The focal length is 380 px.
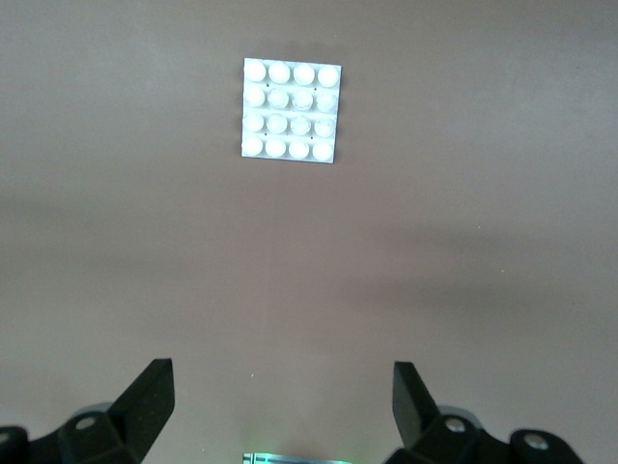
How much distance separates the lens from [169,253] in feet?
1.837

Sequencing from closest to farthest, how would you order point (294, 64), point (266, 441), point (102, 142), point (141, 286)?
point (294, 64), point (102, 142), point (141, 286), point (266, 441)

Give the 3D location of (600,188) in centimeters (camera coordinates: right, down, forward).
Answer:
(40.7, -6.4, 52.1)

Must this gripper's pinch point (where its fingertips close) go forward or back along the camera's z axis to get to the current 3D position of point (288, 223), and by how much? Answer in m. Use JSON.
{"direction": "forward", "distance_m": 0.381}

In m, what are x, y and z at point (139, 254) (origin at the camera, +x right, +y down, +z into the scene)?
(-0.259, 0.032, 0.561)

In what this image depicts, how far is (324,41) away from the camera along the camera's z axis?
48.4 cm

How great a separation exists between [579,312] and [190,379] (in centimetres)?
62.4

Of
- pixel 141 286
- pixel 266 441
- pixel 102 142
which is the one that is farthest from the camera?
pixel 266 441

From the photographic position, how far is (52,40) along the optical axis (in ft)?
1.606

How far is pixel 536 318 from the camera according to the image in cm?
57.2

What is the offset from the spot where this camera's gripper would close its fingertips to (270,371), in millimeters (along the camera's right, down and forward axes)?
(-55, 165, 442)

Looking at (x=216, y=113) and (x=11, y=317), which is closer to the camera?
(x=216, y=113)

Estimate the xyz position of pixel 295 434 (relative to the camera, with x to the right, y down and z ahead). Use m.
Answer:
(-0.027, 0.344, 0.635)

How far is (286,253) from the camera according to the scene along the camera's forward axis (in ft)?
1.822

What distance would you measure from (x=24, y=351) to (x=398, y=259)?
0.620 meters

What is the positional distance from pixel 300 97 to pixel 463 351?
456 millimetres

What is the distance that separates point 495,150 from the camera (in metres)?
0.512

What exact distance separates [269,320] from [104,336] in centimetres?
27.0

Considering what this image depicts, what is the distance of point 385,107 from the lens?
50.2 cm

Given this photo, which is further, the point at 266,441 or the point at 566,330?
the point at 266,441

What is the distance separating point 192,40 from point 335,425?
628 millimetres

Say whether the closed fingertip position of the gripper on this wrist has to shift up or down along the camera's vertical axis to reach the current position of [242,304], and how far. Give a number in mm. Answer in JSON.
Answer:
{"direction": "down", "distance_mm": 51}

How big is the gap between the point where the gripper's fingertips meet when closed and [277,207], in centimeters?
38.9

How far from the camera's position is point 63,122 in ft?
1.690

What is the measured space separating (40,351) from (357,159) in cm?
59.5

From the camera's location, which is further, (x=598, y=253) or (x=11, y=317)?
(x=11, y=317)

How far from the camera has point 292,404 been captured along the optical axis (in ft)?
2.036
